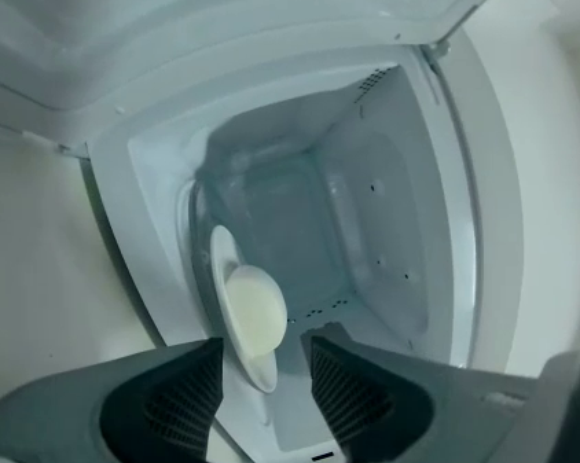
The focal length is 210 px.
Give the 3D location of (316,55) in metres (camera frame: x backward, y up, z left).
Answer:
(-0.094, 0.095, -0.016)

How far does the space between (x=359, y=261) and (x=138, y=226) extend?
32.9cm

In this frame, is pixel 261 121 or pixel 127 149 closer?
pixel 127 149

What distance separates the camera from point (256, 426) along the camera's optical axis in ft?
0.451

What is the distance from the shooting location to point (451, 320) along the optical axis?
143 millimetres

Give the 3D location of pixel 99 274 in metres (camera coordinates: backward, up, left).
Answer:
(-0.098, -0.026, 0.118)

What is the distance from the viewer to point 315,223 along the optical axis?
38.2 cm

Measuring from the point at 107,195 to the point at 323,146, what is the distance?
0.956 feet

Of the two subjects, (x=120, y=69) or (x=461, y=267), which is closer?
(x=120, y=69)

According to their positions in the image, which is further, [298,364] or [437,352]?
[298,364]

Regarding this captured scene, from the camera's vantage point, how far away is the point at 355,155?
245 mm

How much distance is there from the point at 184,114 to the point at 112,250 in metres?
0.102

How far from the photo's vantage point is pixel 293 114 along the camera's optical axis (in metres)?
0.206

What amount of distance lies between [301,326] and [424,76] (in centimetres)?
36.5

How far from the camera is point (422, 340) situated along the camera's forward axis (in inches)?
7.71

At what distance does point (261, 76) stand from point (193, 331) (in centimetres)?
15.5

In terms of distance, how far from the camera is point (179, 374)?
0.183 feet

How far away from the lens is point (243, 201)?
359mm

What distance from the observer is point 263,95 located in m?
0.111

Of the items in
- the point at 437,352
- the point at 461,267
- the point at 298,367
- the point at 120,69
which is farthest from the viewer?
the point at 298,367

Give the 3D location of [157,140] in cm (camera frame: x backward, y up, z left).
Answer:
(-10.7, 5.7, 8.0)

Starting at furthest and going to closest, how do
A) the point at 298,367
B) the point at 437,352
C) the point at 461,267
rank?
the point at 298,367, the point at 437,352, the point at 461,267

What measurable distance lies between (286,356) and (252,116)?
308 mm
